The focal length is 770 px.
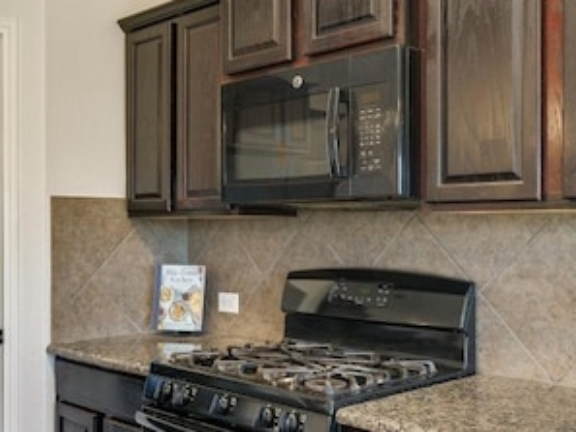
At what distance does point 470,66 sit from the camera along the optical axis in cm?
201

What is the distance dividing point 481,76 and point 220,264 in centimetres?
161

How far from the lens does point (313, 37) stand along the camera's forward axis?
7.50 feet

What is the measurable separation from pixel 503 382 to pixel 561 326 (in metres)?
0.23

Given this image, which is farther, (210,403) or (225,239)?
(225,239)

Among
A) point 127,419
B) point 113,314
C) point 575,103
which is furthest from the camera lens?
point 113,314

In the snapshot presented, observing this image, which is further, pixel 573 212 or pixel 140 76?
pixel 140 76

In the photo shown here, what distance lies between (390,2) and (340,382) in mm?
1039

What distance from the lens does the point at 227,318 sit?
3207mm

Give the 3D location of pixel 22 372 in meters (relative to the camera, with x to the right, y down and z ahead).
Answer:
(-1.00, 0.59, 2.90)

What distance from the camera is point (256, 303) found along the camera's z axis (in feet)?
10.2

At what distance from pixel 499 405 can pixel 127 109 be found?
6.46 feet

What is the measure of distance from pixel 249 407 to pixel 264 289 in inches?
39.8

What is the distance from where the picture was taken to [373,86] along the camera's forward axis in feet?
6.99

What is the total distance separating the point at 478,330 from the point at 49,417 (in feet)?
5.45

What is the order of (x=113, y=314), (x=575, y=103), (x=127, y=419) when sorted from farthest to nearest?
(x=113, y=314) → (x=127, y=419) → (x=575, y=103)

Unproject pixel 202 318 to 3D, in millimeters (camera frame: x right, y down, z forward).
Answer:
(-356, 429, 3208)

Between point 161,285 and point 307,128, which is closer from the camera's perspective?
point 307,128

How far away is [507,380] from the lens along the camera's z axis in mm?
2246

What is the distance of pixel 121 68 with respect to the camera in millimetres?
3201

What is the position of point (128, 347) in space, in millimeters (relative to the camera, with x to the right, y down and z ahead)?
(-589, 489, 2849)

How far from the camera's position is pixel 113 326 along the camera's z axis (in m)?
3.10

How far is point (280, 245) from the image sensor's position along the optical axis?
9.87 ft
